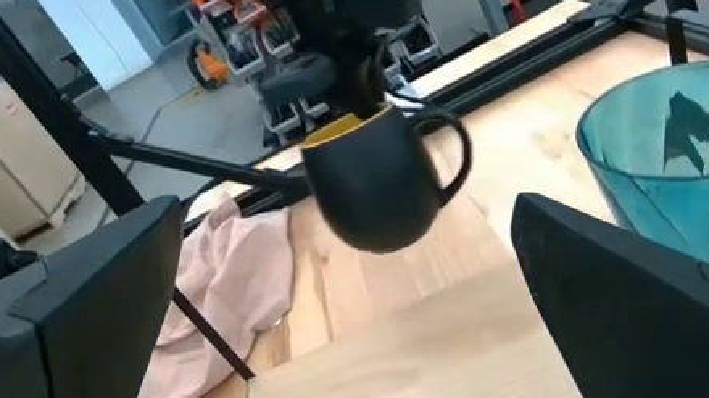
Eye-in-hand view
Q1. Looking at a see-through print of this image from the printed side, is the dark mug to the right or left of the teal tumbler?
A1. Left.

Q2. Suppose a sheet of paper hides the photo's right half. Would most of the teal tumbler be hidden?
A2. Yes.

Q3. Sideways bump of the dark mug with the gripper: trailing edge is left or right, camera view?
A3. Left.

